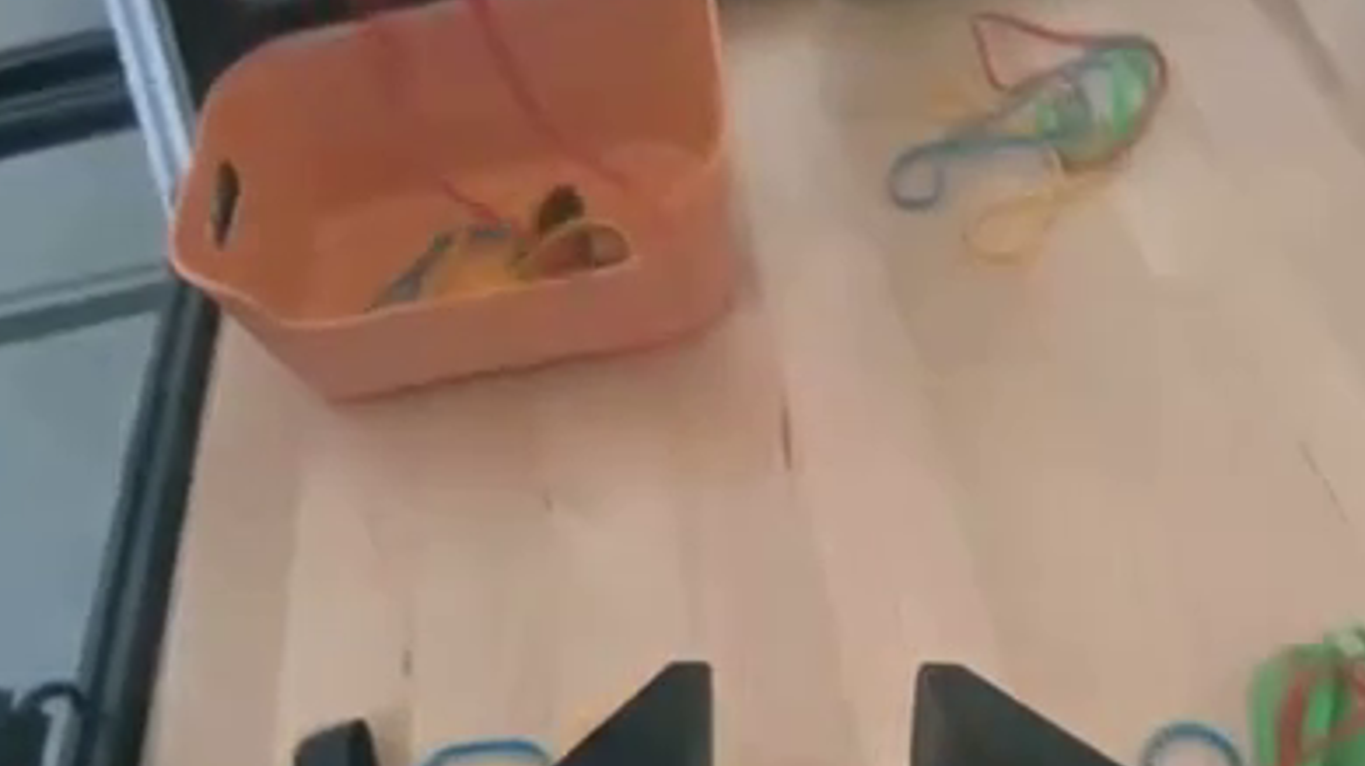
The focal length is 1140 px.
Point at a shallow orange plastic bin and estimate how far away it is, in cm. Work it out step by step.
Pixel: (313, 208)
Opposite edges: (172, 238), (724, 139)
Apparent size = sqrt((724 - 172)^2 + (238 - 139)^2) = 561 px
True size ≈ 22.5 cm
Distance = focal length * true size / apparent size = 1140 * 22.5 / 561 = 45.7 cm
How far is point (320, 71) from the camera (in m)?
0.465
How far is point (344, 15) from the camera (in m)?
0.597
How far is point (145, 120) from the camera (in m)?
0.521
